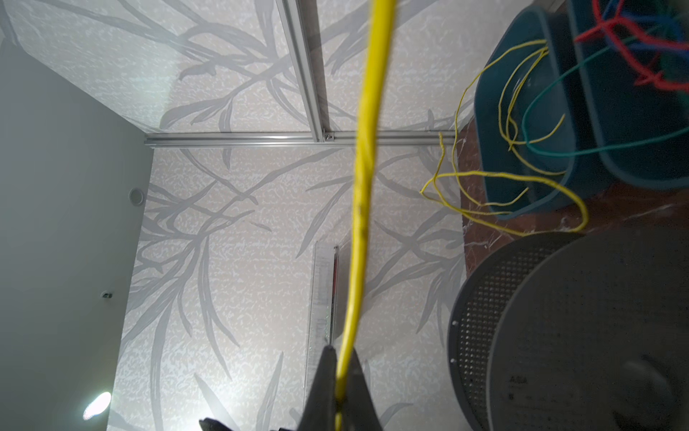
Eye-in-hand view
Q: Camera distance of point 472,280?
a: 21.5 cm
b: 45.2 cm
c: 95.2 cm
d: 200.4 cm
A: a
Q: the depth at point 370,417?
a: 1.9 cm
b: 10.9 cm
c: 6.1 cm
d: 3.4 cm
A: c
Q: For this photo, is point 193,190 or point 259,74 closer to the camera?
a: point 193,190
b: point 259,74
A: b
Q: How far is point 338,191 from me, looking through this camera?
a: 25.4 cm
b: 43.1 cm
c: 72.9 cm
A: c
Q: If you stretched a string from point 193,190 straight to point 472,280, how long would it be?
a: 45.8 cm
b: 26.4 cm
c: 137.5 cm
d: 79.4 cm
A: d
Q: I'd like the distance from the camera to point 484,43.
a: 44.4 cm
b: 77.3 cm
A: a
Q: How far does the camera sit from point 170,46?
a: 32.0 cm
b: 21.9 cm
c: 46.8 cm
d: 68.4 cm
A: c
